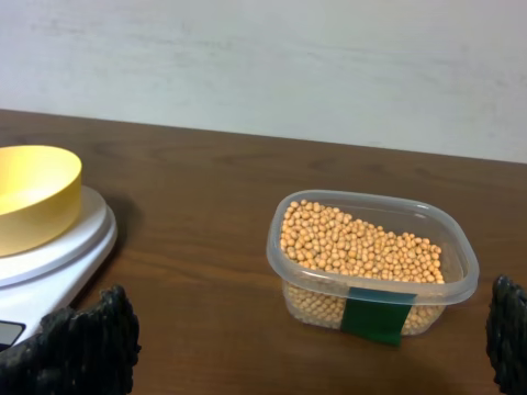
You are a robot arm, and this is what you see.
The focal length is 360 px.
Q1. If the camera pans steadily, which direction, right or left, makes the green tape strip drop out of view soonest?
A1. left

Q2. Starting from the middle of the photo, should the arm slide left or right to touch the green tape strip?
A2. right

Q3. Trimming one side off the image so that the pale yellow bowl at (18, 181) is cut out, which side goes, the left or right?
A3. left

